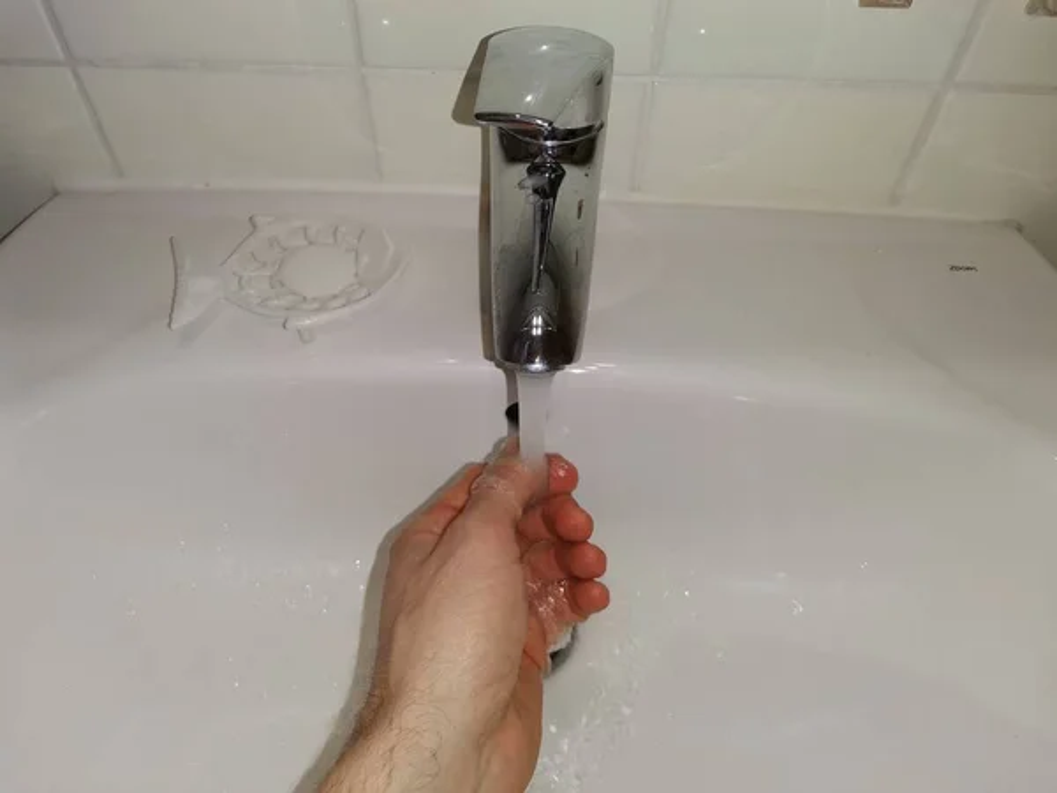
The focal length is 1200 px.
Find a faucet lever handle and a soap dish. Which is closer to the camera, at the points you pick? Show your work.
Faucet lever handle: pixel (545, 80), depth ≈ 49.0 cm
Soap dish: pixel (291, 272), depth ≈ 62.8 cm
Depths: 49.0 < 62.8
Closer: faucet lever handle
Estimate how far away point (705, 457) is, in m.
0.630
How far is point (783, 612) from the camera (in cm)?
67.7
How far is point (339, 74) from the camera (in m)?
0.616
